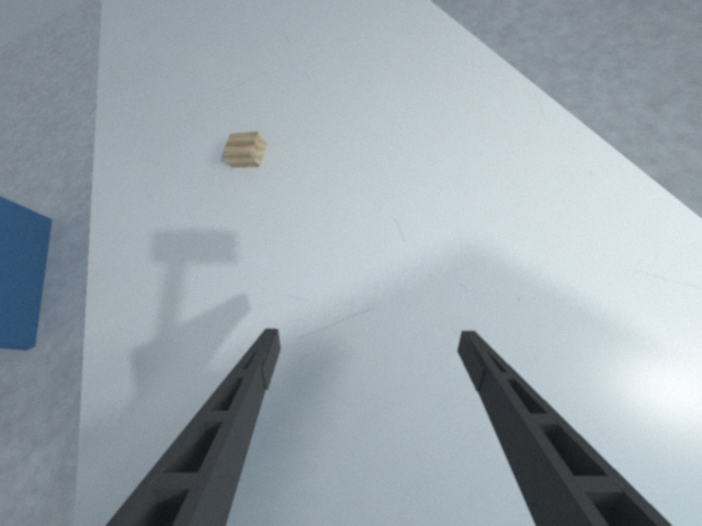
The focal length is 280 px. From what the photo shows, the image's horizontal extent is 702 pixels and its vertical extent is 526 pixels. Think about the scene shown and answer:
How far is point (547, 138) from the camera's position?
24.6 centimetres

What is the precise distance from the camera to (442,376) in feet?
0.631

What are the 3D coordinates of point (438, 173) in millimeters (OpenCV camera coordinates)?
(80, -82, 257)

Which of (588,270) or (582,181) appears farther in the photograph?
(582,181)

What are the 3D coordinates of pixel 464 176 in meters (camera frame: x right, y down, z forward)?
(0.101, -0.077, 0.250)

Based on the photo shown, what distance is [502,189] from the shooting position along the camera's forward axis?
23.7 centimetres

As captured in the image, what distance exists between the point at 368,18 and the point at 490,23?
1646mm

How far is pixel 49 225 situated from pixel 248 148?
2135 mm

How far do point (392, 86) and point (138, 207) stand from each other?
1.069 ft

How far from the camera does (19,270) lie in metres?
1.395

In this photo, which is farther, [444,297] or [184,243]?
[184,243]

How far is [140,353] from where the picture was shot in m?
0.252

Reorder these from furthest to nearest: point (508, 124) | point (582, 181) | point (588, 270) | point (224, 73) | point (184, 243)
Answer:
point (224, 73) > point (184, 243) > point (508, 124) > point (582, 181) > point (588, 270)

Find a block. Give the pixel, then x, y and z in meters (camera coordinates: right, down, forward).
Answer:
(244, 149), at (-0.114, -0.121, 0.300)

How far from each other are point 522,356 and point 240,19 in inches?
23.98

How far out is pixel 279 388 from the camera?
21.3 cm

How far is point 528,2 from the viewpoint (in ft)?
4.933

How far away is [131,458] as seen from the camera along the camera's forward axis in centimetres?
21.7
